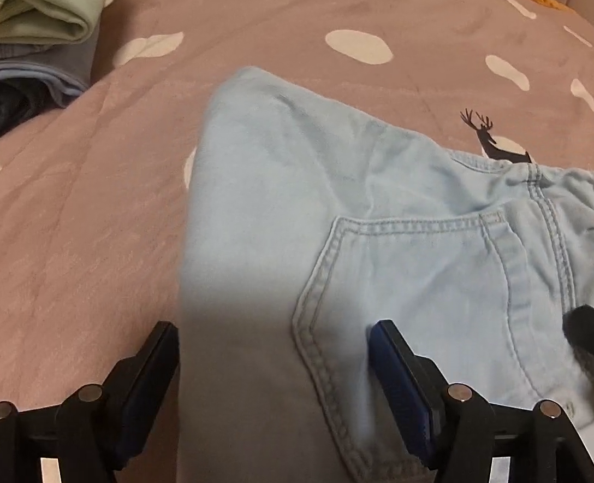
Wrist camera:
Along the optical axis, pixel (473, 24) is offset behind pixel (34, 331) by 204 mm.
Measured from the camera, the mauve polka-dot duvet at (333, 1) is 292 mm away.
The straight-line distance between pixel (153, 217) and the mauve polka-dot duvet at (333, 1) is 302 mm.
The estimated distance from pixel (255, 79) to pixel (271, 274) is 85 mm.
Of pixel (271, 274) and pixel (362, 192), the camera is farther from pixel (362, 192).
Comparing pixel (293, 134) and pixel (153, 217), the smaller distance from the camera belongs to pixel (293, 134).
